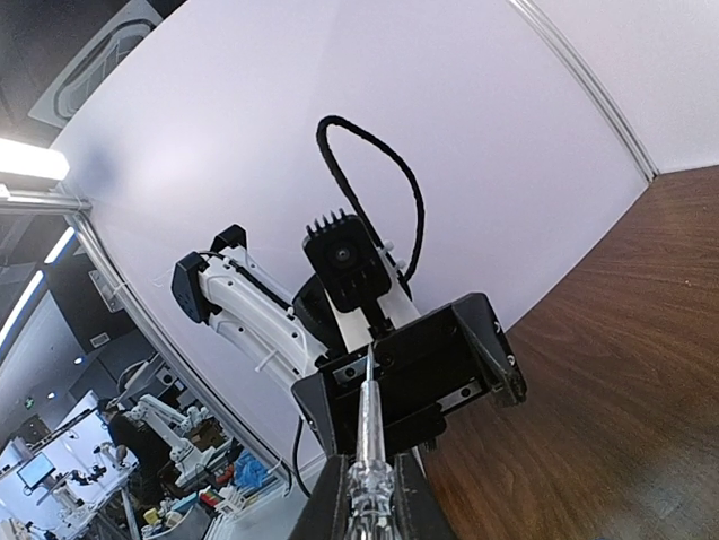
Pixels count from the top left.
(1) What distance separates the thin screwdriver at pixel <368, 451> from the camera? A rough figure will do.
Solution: Approx. 9 centimeters.
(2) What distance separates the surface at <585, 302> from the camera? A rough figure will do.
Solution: Approx. 51 centimeters.
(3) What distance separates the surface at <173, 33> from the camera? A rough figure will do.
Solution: Approx. 64 centimeters.
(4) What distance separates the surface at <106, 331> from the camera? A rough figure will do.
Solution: Approx. 71 centimeters.
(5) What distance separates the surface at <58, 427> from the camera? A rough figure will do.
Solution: Approx. 271 centimeters.
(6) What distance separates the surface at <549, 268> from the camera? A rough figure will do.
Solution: Approx. 67 centimeters.
